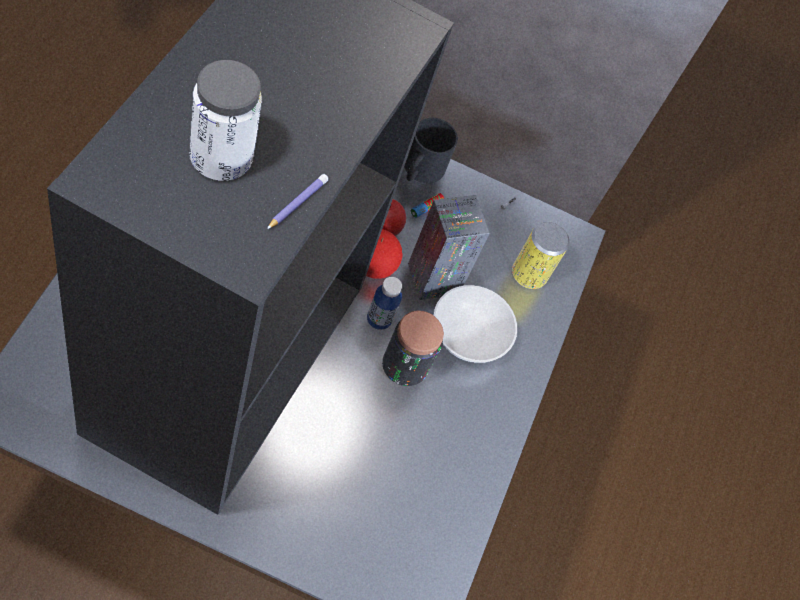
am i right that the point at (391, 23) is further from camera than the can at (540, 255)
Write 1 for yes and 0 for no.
0
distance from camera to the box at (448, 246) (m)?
1.75
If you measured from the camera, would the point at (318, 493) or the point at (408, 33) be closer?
point at (408, 33)
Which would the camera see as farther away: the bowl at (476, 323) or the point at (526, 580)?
point at (526, 580)
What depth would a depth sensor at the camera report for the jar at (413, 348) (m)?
1.70
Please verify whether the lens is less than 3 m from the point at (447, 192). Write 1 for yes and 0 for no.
1
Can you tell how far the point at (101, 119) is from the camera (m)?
2.91
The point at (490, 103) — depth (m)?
2.36
